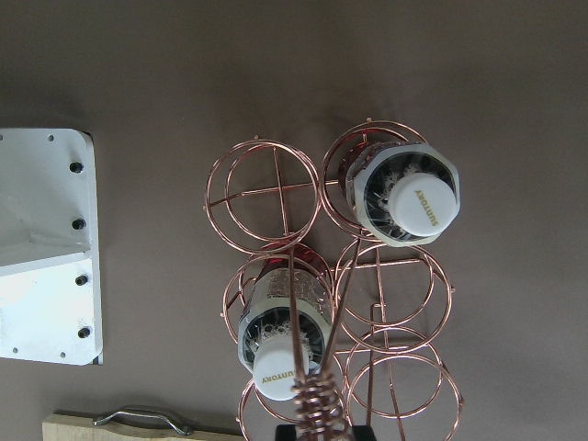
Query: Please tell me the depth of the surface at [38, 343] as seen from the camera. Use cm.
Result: That's 48.9 cm.
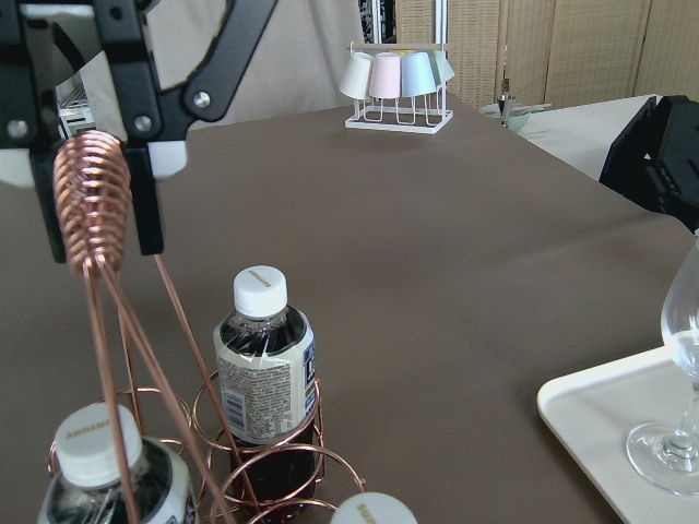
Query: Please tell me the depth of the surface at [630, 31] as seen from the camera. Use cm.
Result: That's 207.7 cm.
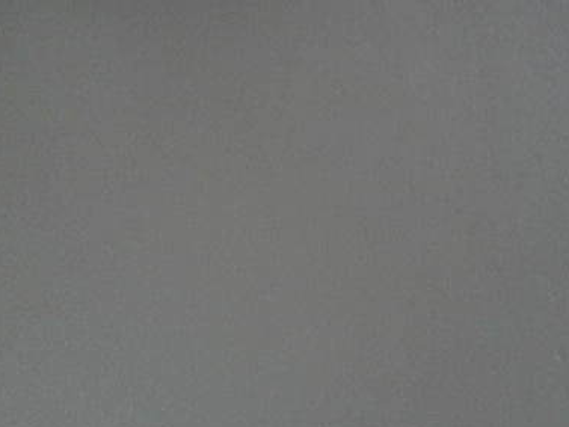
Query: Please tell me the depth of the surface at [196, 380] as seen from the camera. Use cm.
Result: That's 36.6 cm.
